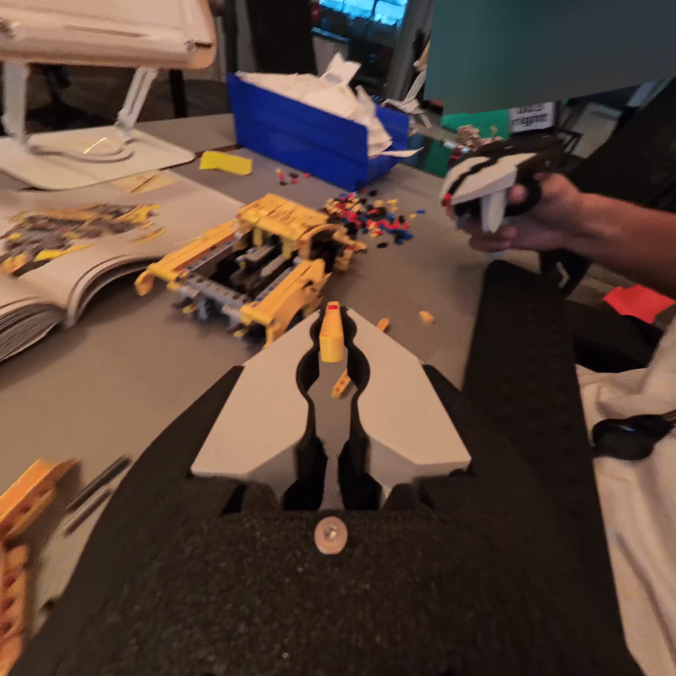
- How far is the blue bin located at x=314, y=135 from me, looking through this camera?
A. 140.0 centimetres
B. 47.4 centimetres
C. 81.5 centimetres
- B
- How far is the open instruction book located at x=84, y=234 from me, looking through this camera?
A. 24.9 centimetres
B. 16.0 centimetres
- A
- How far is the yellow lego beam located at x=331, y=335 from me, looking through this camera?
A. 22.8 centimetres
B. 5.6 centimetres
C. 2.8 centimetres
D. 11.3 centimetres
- D
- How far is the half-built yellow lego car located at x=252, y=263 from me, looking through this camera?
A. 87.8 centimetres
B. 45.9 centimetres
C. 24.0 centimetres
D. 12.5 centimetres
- C
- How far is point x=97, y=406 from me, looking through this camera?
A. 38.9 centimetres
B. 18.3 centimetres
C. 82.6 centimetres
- B
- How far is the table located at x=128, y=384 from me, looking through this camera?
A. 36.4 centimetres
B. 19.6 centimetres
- B
